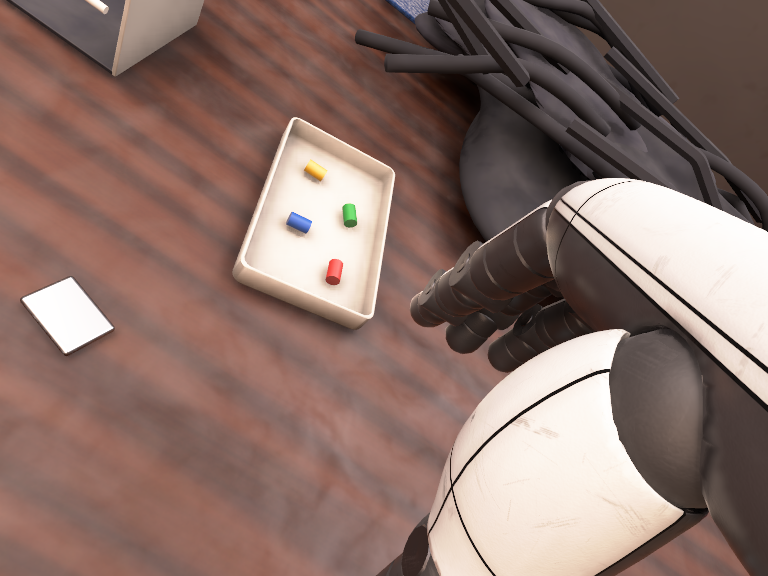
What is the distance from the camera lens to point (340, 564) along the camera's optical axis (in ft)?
1.134

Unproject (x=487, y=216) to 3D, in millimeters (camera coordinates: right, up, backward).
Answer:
(101, 70, -537)

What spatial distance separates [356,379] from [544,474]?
0.327 meters

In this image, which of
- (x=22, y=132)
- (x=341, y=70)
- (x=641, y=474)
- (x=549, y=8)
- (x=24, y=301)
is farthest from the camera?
(x=549, y=8)

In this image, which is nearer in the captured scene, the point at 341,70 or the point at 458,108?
the point at 341,70

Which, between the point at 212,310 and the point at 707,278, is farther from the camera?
the point at 212,310

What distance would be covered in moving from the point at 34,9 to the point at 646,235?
50.1 cm

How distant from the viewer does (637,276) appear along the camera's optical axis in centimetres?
11.2

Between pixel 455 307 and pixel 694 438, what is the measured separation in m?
0.156

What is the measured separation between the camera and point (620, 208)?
13.2 cm

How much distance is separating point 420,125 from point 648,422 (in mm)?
590

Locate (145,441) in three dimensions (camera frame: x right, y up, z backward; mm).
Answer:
(-140, -90, -324)

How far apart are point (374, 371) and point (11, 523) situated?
244mm

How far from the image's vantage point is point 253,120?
505mm

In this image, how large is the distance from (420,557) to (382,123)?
53.6 centimetres

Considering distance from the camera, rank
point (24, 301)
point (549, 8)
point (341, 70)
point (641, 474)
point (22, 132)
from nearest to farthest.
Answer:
1. point (641, 474)
2. point (24, 301)
3. point (22, 132)
4. point (341, 70)
5. point (549, 8)

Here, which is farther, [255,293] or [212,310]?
[255,293]

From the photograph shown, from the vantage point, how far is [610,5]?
157.8 cm

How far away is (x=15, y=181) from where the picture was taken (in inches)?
14.24

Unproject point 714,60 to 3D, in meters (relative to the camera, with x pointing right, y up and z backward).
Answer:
(0.951, 0.654, -1.589)

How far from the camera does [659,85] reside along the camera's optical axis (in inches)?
26.92

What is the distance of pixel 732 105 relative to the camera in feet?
5.426

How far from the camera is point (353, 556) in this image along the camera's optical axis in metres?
0.352
